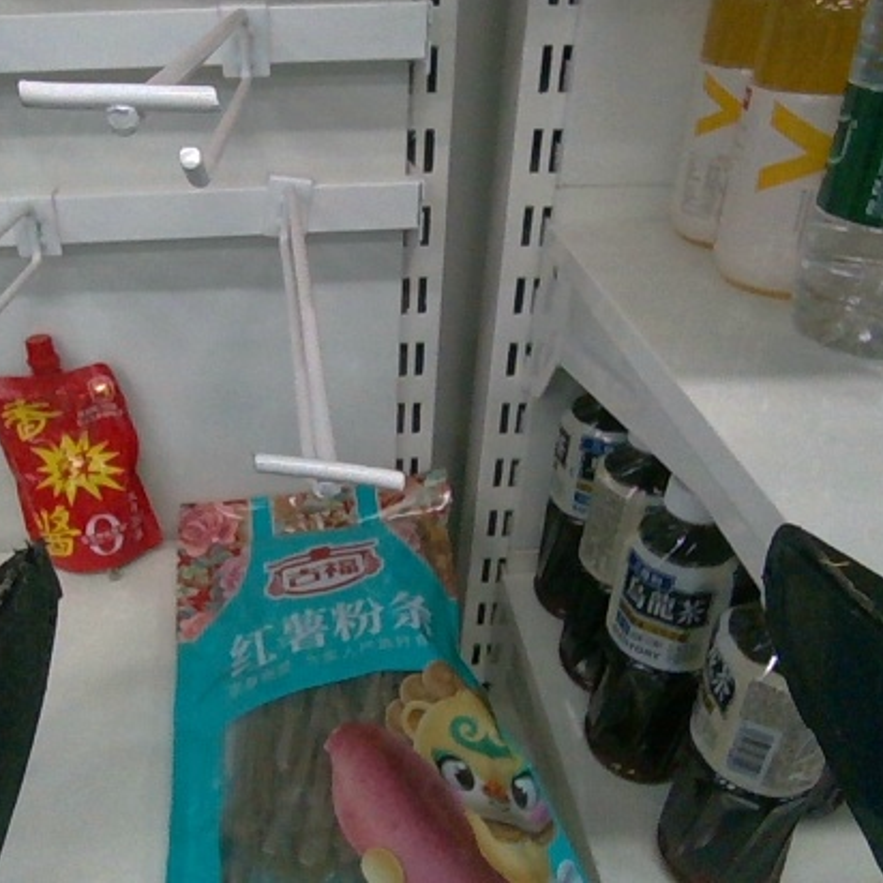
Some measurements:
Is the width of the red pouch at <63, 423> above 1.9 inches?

yes

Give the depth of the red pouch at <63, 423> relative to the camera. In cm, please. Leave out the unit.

58.3

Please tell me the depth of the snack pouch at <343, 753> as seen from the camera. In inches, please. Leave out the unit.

17.2

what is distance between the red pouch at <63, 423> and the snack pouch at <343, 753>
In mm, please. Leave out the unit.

287

